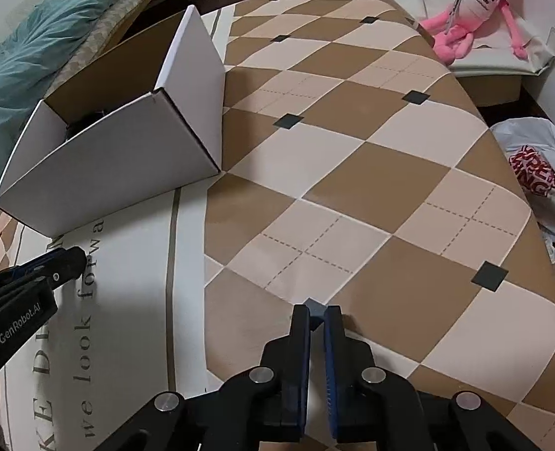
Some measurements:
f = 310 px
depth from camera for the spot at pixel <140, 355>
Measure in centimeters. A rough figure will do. 15 centimeters
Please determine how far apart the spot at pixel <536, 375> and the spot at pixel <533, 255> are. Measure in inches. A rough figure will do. 2 inches
